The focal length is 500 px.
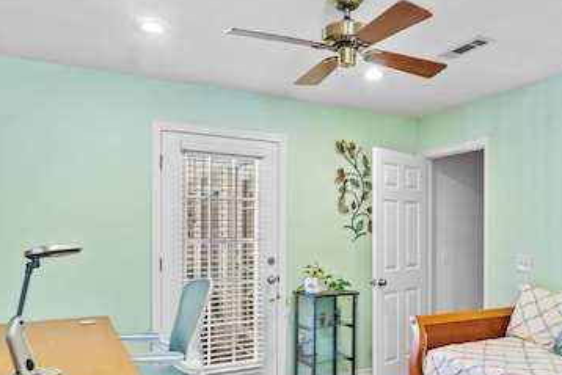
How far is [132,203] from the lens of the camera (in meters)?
3.59

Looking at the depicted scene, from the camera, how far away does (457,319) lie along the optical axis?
3001mm

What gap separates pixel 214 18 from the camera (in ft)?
8.59

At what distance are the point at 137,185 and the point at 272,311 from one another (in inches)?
54.5

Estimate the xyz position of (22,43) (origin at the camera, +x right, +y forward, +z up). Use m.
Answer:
(-1.43, 3.11, 0.80)

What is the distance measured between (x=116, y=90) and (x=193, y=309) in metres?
1.66

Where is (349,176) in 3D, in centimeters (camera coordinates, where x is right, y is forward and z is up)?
(60, 430, 9)

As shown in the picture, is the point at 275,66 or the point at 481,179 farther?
the point at 481,179

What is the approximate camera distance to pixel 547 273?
10.5 ft

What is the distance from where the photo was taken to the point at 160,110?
3.71 meters

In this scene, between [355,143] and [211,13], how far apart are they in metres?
2.09

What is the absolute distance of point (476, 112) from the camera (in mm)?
3916

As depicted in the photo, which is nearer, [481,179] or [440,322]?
[440,322]

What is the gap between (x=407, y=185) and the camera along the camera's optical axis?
420cm

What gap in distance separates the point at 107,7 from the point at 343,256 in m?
2.57

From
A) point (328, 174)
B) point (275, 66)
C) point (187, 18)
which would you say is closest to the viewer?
point (187, 18)

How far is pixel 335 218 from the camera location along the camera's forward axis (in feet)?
13.8

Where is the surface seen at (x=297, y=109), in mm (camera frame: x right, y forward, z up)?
(152, 4133, 631)

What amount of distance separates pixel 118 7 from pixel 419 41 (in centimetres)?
155

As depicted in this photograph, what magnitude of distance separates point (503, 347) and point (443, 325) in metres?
0.37

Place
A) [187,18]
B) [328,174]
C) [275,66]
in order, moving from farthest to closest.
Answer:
[328,174]
[275,66]
[187,18]

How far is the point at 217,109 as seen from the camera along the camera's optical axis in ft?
12.7
